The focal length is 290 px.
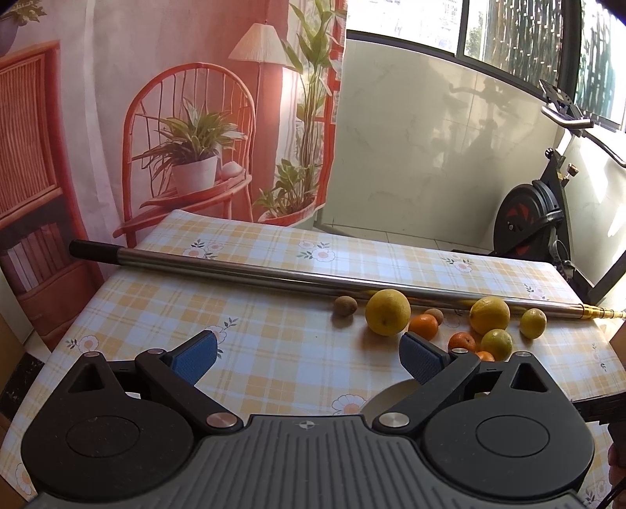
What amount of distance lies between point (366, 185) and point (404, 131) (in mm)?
341

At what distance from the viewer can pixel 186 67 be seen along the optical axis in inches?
20.15

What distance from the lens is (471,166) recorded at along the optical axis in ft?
4.311

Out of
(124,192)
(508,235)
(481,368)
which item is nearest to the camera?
(481,368)

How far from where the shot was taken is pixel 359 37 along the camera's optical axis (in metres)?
1.052

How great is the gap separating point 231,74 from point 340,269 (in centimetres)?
57.9

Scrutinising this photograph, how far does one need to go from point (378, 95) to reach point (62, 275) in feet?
4.493

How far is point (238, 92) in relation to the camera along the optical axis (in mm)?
672

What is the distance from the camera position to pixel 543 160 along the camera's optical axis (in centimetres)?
120.9

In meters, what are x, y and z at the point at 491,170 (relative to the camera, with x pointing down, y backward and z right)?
(-0.513, -1.306, 0.997)

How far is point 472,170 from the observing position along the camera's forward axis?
132.2 centimetres

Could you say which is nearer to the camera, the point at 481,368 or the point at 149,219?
the point at 481,368

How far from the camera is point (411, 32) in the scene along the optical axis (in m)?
1.059

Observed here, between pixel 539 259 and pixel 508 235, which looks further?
pixel 508 235

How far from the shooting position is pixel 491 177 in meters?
1.328

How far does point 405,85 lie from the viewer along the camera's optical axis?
113.2 cm

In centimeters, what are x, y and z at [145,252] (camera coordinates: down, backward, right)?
(-2.0, -40.4, -25.0)

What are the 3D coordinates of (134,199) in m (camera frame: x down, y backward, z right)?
(-0.148, -0.570, -0.391)

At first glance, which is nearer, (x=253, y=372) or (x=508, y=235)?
(x=253, y=372)

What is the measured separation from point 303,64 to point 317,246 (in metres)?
0.712

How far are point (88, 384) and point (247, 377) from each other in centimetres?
22.9

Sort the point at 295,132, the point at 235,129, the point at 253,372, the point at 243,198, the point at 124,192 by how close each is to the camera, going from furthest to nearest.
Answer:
1. the point at 295,132
2. the point at 243,198
3. the point at 235,129
4. the point at 124,192
5. the point at 253,372

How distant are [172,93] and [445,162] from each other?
4.242ft
